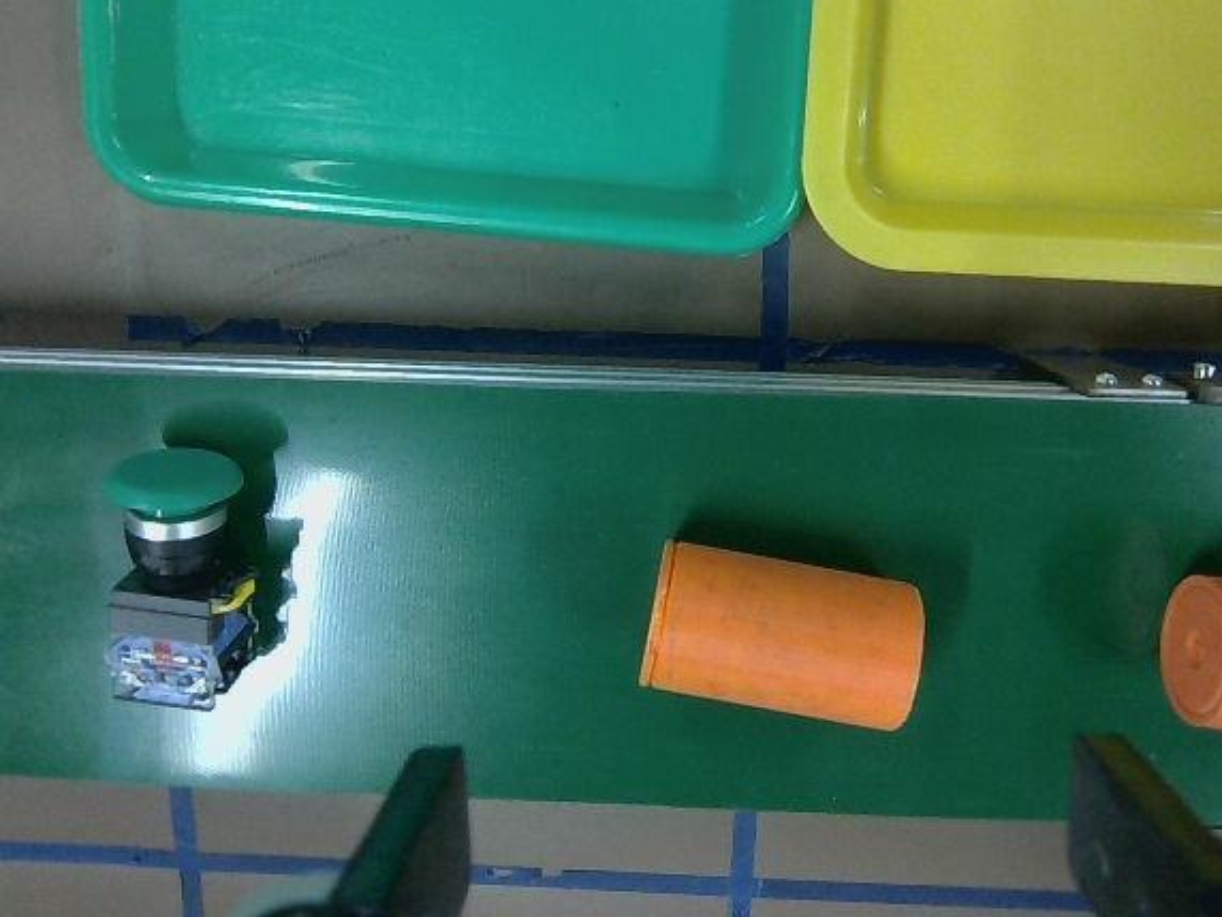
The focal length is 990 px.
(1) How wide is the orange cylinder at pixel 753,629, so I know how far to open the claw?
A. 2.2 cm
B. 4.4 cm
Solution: B.
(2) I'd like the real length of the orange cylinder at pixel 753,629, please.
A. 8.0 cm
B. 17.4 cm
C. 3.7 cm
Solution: A.
